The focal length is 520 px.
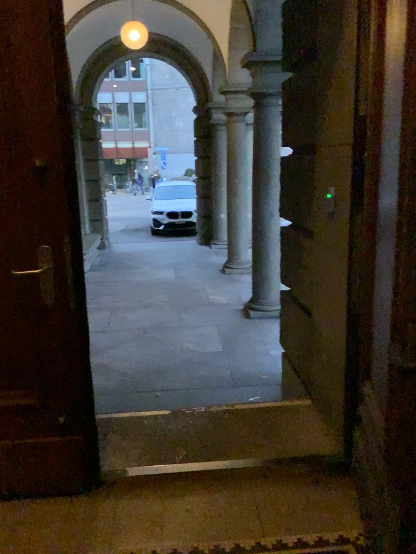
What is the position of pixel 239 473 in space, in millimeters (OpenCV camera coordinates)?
(147, 916, 2458)

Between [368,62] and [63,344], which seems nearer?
[368,62]

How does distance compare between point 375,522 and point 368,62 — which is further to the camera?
point 368,62

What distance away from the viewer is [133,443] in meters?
2.63

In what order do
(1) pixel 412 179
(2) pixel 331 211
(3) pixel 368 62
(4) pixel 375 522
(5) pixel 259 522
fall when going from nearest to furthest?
(1) pixel 412 179
(4) pixel 375 522
(3) pixel 368 62
(5) pixel 259 522
(2) pixel 331 211

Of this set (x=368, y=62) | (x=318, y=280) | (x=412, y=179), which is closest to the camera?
(x=412, y=179)

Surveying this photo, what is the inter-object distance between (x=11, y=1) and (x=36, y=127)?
45 centimetres

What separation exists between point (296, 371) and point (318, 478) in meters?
1.50

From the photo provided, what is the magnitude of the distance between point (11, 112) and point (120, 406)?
3159 millimetres

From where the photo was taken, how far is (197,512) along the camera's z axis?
2.20 meters

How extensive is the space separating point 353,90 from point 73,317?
152cm

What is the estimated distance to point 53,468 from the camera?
2313 millimetres

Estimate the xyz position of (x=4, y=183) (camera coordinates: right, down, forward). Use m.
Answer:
(-0.80, -0.36, 2.05)

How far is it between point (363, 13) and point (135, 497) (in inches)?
86.7

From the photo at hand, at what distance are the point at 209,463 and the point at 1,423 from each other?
94cm

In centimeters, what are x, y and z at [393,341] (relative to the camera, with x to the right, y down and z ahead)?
(47, 17, 133)

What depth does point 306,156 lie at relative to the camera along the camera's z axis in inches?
123

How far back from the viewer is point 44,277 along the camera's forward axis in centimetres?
213

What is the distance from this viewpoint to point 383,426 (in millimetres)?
1553

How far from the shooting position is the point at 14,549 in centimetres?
201

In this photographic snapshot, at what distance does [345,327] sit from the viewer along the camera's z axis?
245 cm

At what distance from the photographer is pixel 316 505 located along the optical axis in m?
2.21

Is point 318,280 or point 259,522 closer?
point 259,522
